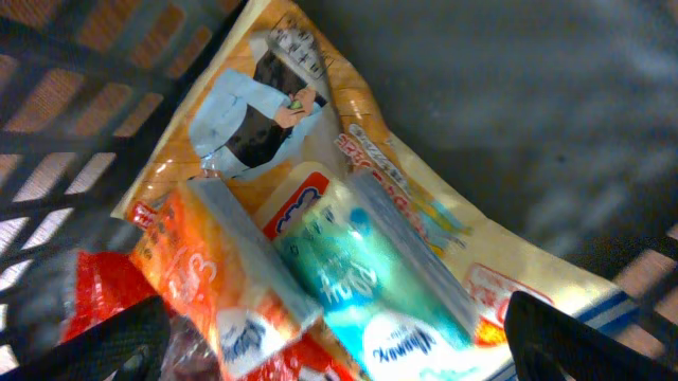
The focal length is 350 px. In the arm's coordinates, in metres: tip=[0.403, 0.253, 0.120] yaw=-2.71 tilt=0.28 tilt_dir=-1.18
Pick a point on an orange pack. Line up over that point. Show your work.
Orange pack: pixel (201, 264)
Where the gripper would land: (336, 266)
Gap right in the picture ~ -0.049 m
Gap up in the picture ~ 0.001 m
Picture right, in the arm's axes = (cos(yaw), sin(yaw)) = (cos(-2.71), sin(-2.71)) = (-0.908, -0.418)
Picture up, in the arm's axes = (-sin(yaw), cos(yaw)) = (0.418, -0.908)
Move = gap right * picture right + gap up * picture up = -0.049 * (-0.908, -0.418) + 0.001 * (0.418, -0.908) = (0.045, 0.020) m
Target = tip + move = (0.403, 0.253) + (0.045, 0.020) = (0.448, 0.273) m
Length of the move = sqrt(0.045**2 + 0.020**2) = 0.049 m
Already lined up (within 0.02 m)? 0.049 >= 0.02, so no
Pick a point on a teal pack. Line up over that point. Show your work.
Teal pack: pixel (364, 280)
Where the gripper would land: (336, 266)
Gap right in the picture ~ 0.011 m
Gap up in the picture ~ -0.005 m
Picture right, in the arm's axes = (cos(yaw), sin(yaw)) = (cos(-2.71), sin(-2.71)) = (-0.908, -0.418)
Picture up, in the arm's axes = (-sin(yaw), cos(yaw)) = (0.418, -0.908)
Move = gap right * picture right + gap up * picture up = 0.011 * (-0.908, -0.418) + (-0.005) * (0.418, -0.908) = (-0.012, 0.000) m
Target = tip + move = (0.403, 0.253) + (-0.012, 0.000) = (0.391, 0.253) m
Length of the move = sqrt((-0.012)**2 + 0.000**2) = 0.012 m
Already lined up (within 0.02 m)? 0.012 < 0.02, so yes
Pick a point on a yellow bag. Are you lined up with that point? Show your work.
Yellow bag: pixel (265, 106)
Where the gripper would land: (336, 266)
Gap right in the picture ~ -0.030 m
Gap up in the picture ~ 0.059 m
Picture right, in the arm's axes = (cos(yaw), sin(yaw)) = (cos(-2.71), sin(-2.71)) = (-0.908, -0.418)
Picture up, in the arm's axes = (-sin(yaw), cos(yaw)) = (0.418, -0.908)
Move = gap right * picture right + gap up * picture up = -0.030 * (-0.908, -0.418) + 0.059 * (0.418, -0.908) = (0.052, -0.041) m
Target = tip + move = (0.403, 0.253) + (0.052, -0.041) = (0.455, 0.212) m
Length of the move = sqrt(0.052**2 + (-0.041)**2) = 0.066 m
Lined up (within 0.02 m)? 0.066 >= 0.02, so no
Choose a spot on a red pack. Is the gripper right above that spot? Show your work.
Red pack: pixel (95, 291)
Where the gripper would land: (336, 266)
Gap right in the picture ~ -0.103 m
Gap up in the picture ~ -0.020 m
Picture right, in the arm's axes = (cos(yaw), sin(yaw)) = (cos(-2.71), sin(-2.71)) = (-0.908, -0.418)
Picture up, in the arm's axes = (-sin(yaw), cos(yaw)) = (0.418, -0.908)
Move = gap right * picture right + gap up * picture up = -0.103 * (-0.908, -0.418) + (-0.020) * (0.418, -0.908) = (0.085, 0.061) m
Target = tip + move = (0.403, 0.253) + (0.085, 0.061) = (0.488, 0.314) m
Length of the move = sqrt(0.085**2 + 0.061**2) = 0.105 m
Lined up (within 0.02 m)? 0.105 >= 0.02, so no
